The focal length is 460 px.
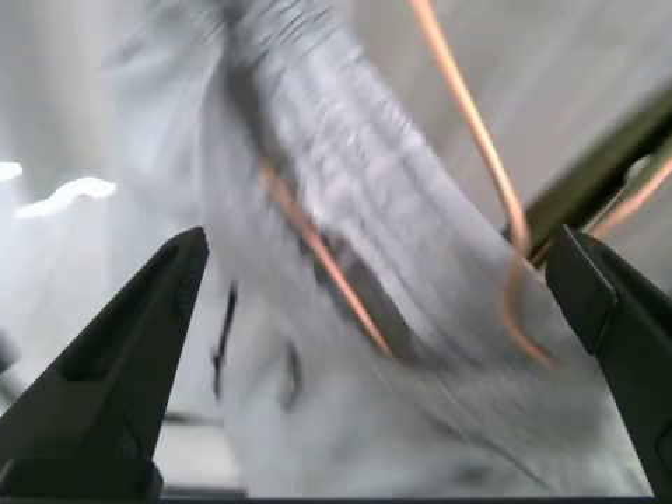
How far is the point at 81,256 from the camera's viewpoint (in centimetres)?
110.4

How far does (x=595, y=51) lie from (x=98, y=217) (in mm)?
1187

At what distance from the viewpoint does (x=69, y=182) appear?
1.161m

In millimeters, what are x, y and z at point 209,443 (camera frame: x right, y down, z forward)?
(-274, 412, 969)

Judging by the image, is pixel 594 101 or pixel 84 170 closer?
pixel 594 101

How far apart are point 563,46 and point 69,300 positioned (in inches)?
45.86

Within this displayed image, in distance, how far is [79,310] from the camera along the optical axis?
1.035 m

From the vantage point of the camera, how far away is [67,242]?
1.111 m

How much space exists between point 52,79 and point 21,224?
39.2 cm

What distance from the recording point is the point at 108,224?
1.171 m

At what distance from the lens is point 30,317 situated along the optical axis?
997 millimetres

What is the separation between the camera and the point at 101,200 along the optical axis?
1203mm

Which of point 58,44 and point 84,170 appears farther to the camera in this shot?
point 84,170

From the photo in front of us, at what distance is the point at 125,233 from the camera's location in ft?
3.844

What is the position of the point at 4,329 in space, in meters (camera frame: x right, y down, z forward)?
(-0.718, 0.168, 0.970)

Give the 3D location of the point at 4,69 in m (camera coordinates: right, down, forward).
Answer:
(-0.635, -0.350, 0.856)

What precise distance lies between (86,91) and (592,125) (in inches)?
42.17

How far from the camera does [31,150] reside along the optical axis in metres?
1.024

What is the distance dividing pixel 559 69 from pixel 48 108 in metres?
1.055

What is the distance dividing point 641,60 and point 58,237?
4.371 ft
